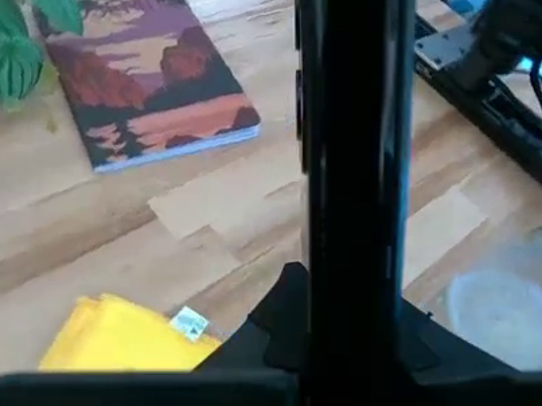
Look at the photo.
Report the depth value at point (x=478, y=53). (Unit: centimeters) 49.1 centimeters
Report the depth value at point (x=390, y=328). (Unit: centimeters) 6.5 centimeters
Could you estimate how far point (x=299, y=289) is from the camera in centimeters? 8.7 centimeters
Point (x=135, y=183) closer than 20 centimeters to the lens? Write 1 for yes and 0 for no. 0
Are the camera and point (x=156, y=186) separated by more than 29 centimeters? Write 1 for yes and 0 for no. 1
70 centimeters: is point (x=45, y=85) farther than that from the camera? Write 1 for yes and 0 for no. 0
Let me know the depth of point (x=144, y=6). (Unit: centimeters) 48.5 centimeters
